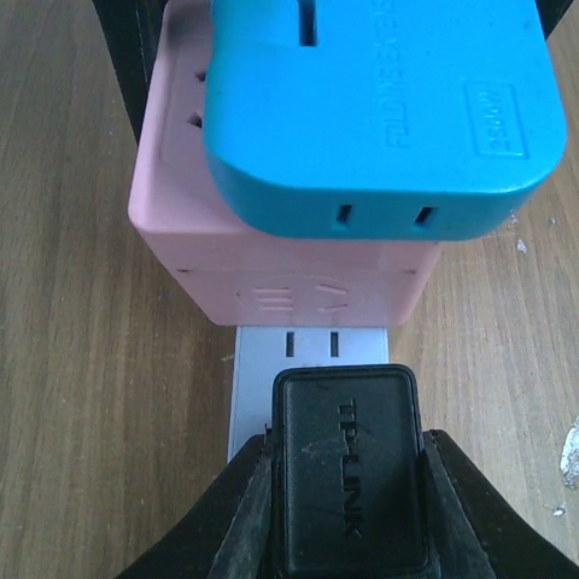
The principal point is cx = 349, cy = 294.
Please provide the x, y, z coordinates, in centimetres, of the white power strip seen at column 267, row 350 in a frame centered at the closed fingertips of the gripper and aligned with the camera (x right, y down, z forward). -2.4, -1.9, 3.8
Report the 3D vector pointing from the gripper's fingertips to the blue plug. Axes: x right, y down, z forward. Units: centimetres. 0.2, -6.0, -2.5
